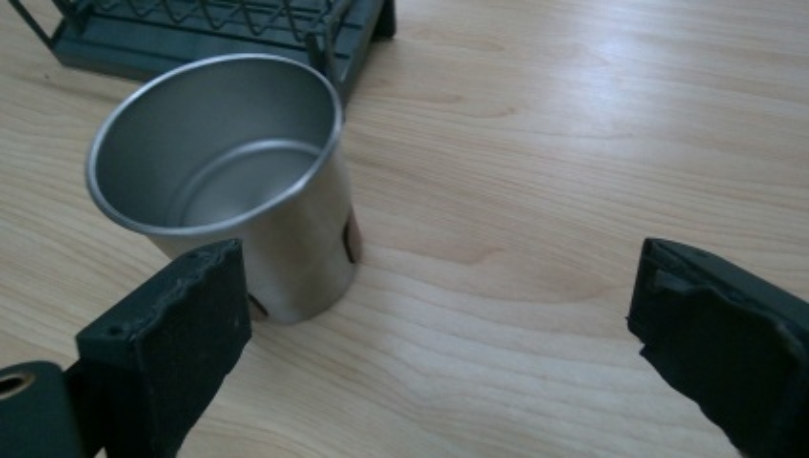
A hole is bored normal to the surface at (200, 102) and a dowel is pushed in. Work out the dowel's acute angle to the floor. 9°
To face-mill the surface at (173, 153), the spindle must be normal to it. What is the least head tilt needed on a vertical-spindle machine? 86°
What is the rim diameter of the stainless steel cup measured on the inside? 7 centimetres
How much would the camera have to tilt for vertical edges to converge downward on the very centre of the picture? 33°
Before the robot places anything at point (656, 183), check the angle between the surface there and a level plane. 0°
